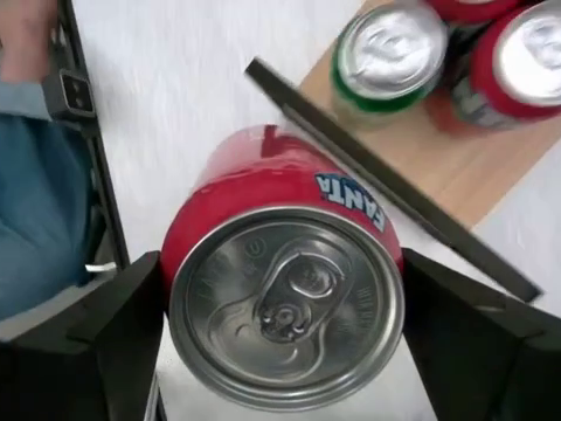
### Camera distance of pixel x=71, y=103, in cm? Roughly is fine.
36 cm

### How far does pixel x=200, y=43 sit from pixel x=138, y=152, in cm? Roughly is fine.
14 cm

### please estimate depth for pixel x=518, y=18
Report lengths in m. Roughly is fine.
0.21 m

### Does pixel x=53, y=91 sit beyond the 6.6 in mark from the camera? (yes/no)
yes

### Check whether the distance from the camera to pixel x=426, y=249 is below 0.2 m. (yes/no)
no

